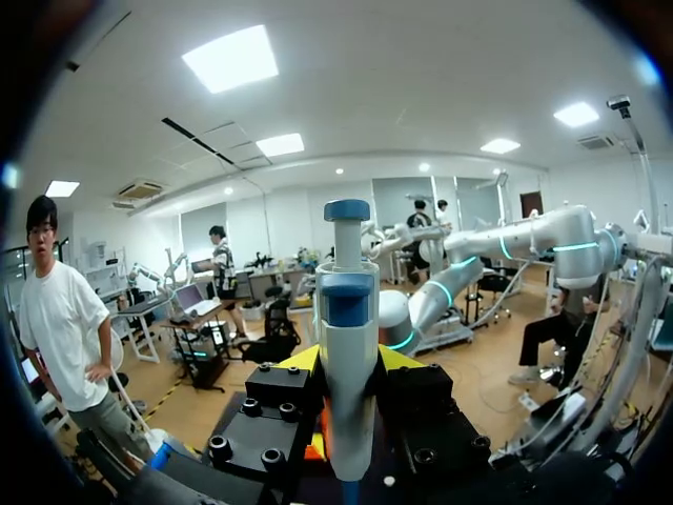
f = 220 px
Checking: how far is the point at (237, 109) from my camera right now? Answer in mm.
about 1585 millimeters
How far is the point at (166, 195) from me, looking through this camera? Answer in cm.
about 317.0 centimeters
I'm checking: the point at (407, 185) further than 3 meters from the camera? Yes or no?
yes
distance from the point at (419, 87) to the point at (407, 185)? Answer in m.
about 3.753 meters
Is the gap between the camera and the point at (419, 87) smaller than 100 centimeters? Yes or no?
no
